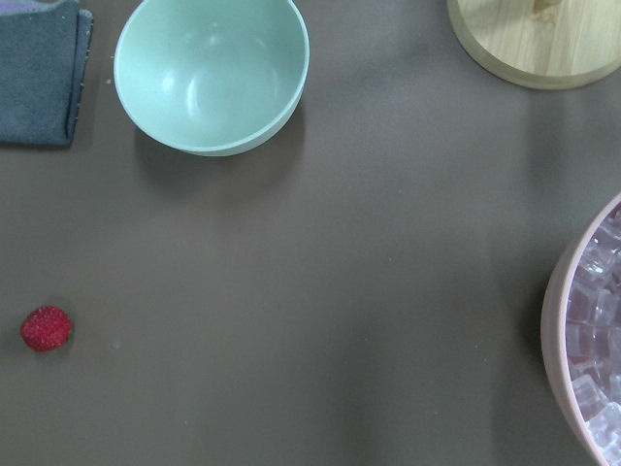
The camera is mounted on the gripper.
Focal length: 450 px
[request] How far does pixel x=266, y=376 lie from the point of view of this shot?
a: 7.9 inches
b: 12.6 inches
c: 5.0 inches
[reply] b
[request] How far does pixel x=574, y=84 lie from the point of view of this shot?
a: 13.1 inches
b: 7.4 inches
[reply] a
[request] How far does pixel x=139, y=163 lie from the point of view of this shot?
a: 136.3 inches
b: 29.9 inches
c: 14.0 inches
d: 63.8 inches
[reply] c
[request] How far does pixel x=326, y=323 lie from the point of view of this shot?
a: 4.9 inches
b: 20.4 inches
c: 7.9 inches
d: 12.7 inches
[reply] d
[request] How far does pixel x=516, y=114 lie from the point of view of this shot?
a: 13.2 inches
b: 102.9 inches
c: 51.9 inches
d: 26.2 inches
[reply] a
